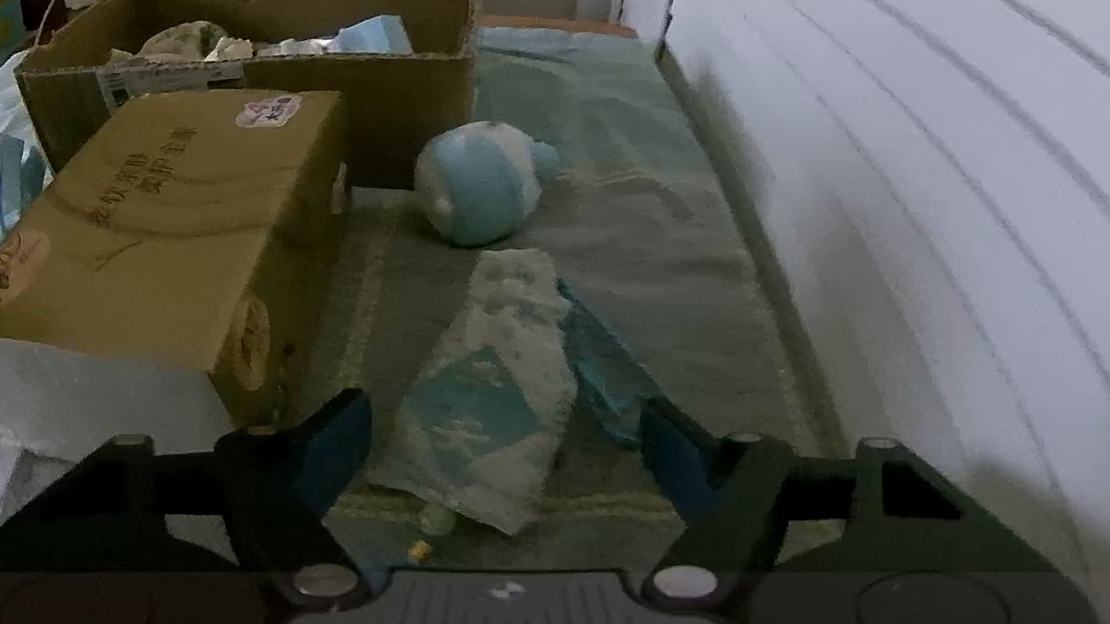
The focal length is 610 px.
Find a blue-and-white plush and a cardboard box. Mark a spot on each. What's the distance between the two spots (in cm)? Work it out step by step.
Blue-and-white plush: pixel (480, 177), depth: about 21.1 cm
Cardboard box: pixel (403, 102), depth: about 22.9 cm
Offset in the image plane: about 4.6 cm
Depth offset = 22.9 - 21.1 = 1.8 cm
Straight-line distance = sqrt(offset in the image plane^2 + depth offset^2) = sqrt(4.6^2 + 1.8^2) = 4.9 cm
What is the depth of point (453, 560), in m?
0.140
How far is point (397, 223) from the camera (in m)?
0.240
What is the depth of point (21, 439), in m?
0.139
